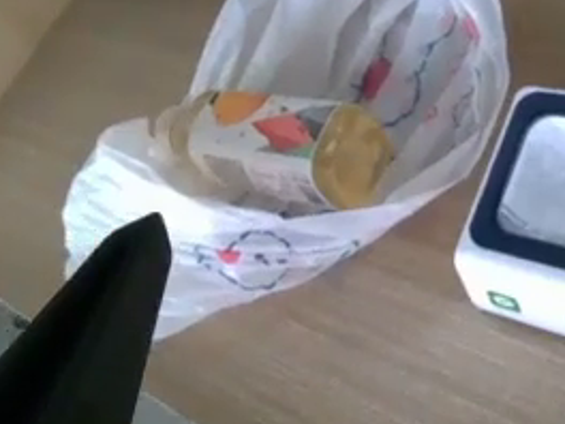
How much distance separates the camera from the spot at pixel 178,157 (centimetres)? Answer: approx. 51.8 centimetres
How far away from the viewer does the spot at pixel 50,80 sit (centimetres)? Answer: approx. 76.6 centimetres
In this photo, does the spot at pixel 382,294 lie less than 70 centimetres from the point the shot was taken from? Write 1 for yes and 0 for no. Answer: 1
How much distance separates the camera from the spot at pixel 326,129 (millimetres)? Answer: approx. 438 millimetres
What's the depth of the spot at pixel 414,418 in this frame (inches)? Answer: approx. 14.9 inches
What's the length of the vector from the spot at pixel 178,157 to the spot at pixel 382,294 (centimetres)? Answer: approx. 18.4 centimetres
